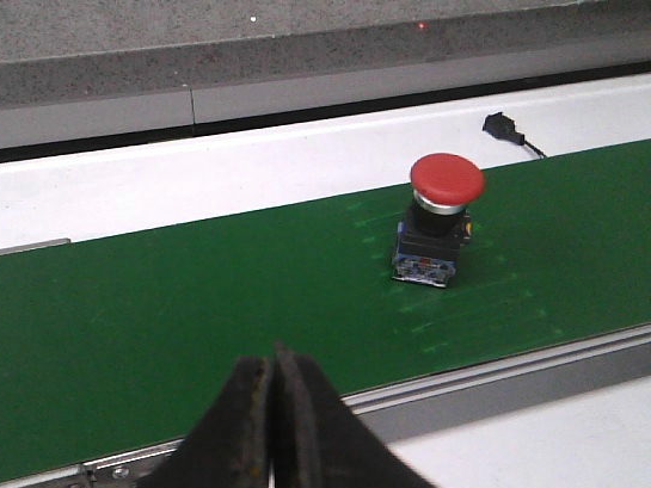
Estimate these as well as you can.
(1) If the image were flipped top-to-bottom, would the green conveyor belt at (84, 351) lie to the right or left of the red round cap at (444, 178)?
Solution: left
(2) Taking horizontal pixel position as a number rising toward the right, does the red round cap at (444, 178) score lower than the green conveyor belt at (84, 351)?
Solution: no
